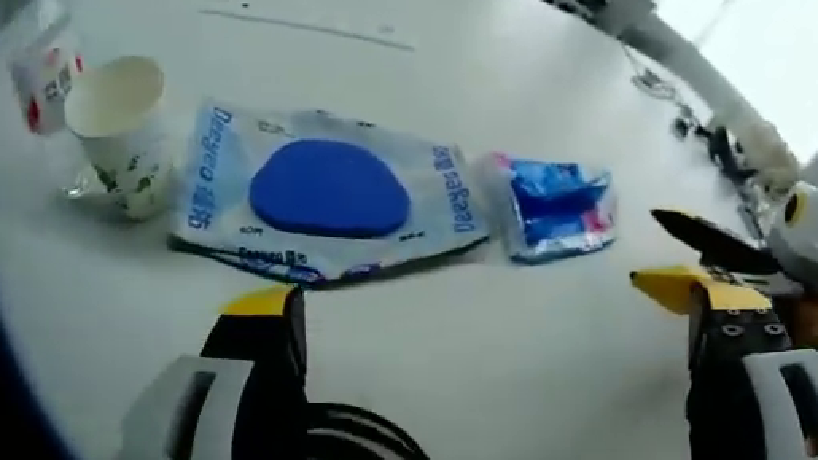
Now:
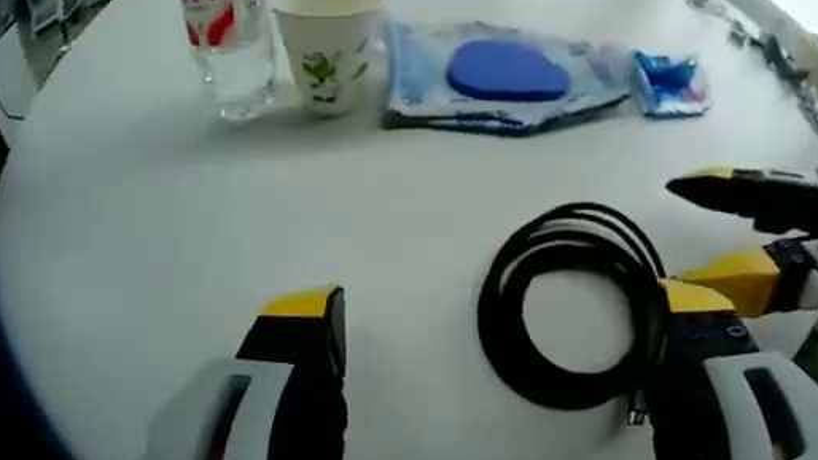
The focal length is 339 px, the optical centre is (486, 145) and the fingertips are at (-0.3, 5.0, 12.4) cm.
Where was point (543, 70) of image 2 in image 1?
[377, 193]
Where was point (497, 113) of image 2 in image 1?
[288, 257]
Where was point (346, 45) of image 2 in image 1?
[117, 164]
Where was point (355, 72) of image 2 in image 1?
[137, 186]
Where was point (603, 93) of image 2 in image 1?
[448, 236]
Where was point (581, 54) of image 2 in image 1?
[443, 168]
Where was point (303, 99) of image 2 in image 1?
[108, 196]
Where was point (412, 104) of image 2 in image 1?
[199, 227]
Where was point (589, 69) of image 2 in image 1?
[444, 193]
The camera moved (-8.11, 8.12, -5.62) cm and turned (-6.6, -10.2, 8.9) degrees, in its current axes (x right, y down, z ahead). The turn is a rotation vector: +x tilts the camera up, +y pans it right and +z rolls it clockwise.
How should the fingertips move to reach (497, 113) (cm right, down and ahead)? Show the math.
Match in image 1: (288, 257)
Lens distortion: too large to triangulate
Estimated depth ~ 24.3 cm
Right of the camera = (x - centre x) * depth / focal length = (497 - 486) * 24.3 / 339 = 0.8 cm
Down from the camera = (y - centre y) * depth / focal length = (113 - 145) * 24.3 / 339 = -2.3 cm
From the fingertips = (right, down, depth) - fingertips = (0.8, -2.3, 24.3) - (-0.3, 5.0, 12.4) = (1.1, -7.3, 11.9) cm
Would closing now pinch that exact spot? no
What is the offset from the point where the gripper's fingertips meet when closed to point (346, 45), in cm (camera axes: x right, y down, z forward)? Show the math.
Match in image 1: (117, 164)
Lens distortion: too large to triangulate
Estimated depth ~ 17.8 cm
Right of the camera ~ -8.1 cm
Down from the camera ~ -5.8 cm
From the fingertips = (right, down, depth) - fingertips = (-8.1, -5.8, 17.8) - (-0.3, 5.0, 12.4) = (-7.8, -10.8, 5.4) cm
Would closing now pinch that exact spot? no
